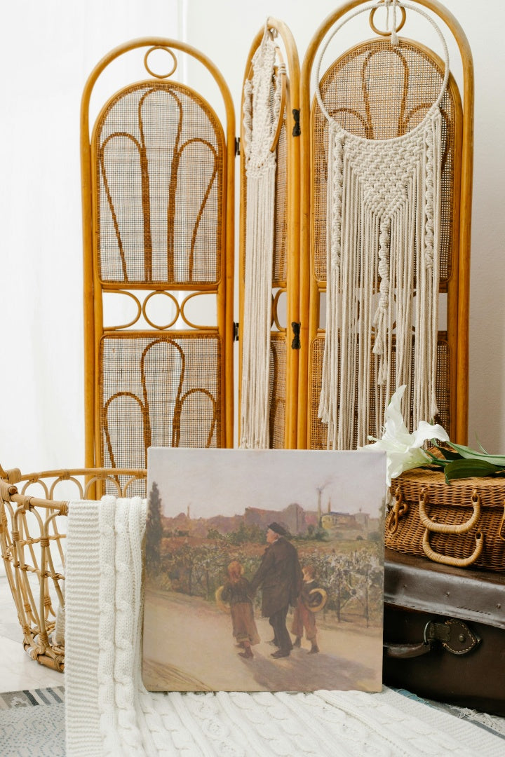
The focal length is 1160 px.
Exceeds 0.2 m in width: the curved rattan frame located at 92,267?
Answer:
Yes
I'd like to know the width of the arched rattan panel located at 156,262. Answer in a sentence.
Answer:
It measures about 0.42 m.
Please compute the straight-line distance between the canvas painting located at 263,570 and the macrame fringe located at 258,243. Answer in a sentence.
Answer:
It's about 1.14 m.
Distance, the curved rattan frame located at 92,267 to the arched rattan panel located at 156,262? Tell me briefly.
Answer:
About 0.18 m.
